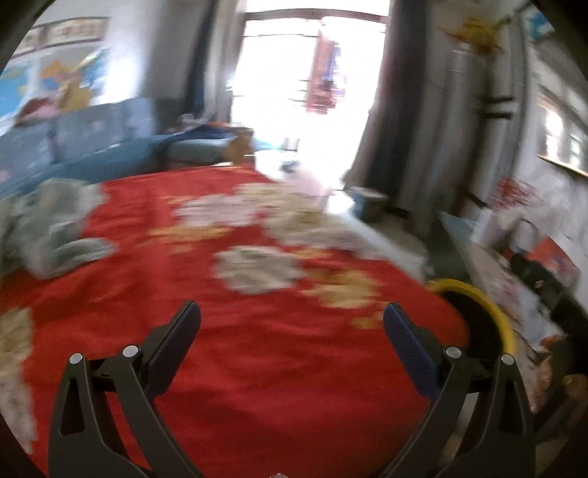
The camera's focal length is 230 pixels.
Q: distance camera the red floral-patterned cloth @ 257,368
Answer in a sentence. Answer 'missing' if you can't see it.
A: The distance between the camera and the red floral-patterned cloth @ 257,368 comes out to 0.18 m.
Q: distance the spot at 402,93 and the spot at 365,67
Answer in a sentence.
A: The distance of the spot at 402,93 from the spot at 365,67 is about 0.98 m.
